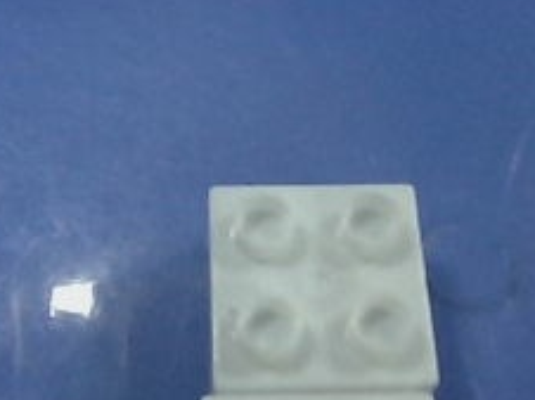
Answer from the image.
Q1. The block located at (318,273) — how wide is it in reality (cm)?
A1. around 3.1cm

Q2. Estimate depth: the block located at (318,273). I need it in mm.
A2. around 160mm

